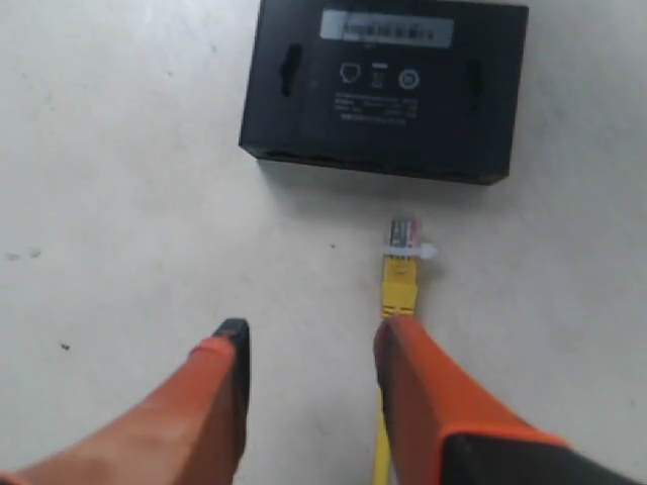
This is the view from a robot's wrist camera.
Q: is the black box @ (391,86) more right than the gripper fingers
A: Yes
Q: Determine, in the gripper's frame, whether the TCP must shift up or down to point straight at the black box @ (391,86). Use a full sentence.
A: To aim directly at the black box @ (391,86), the end effector must shift, in its own frame, up.
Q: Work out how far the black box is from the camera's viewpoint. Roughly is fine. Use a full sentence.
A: The black box is at a depth of 6 inches.
